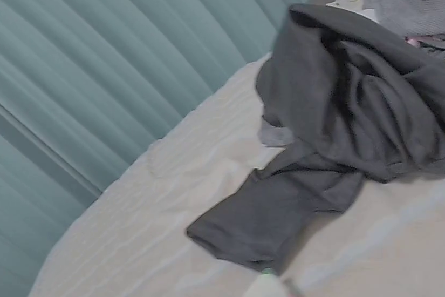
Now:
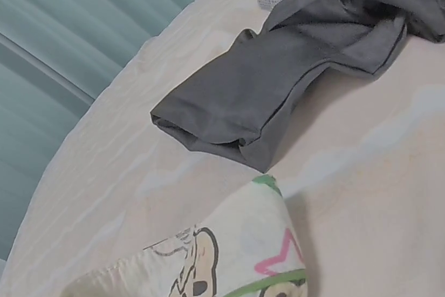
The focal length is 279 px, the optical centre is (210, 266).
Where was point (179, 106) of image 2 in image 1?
[210, 228]
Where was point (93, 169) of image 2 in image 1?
[116, 262]
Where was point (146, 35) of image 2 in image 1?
[149, 136]
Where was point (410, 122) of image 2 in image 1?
[364, 246]
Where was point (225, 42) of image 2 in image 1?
[236, 172]
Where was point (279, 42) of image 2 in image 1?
[281, 187]
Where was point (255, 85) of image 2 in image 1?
[267, 220]
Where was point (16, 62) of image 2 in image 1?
[31, 150]
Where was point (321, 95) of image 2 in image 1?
[310, 226]
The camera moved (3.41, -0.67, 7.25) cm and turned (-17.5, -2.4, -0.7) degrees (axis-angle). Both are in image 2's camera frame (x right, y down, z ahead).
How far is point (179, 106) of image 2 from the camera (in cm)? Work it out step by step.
Match in image 1: (210, 228)
Lens distortion: too large to triangulate
Estimated depth ≈ 18.6 cm
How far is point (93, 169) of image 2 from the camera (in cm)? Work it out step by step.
Match in image 1: (116, 262)
Lens distortion: too large to triangulate
Estimated depth ≈ 41.4 cm
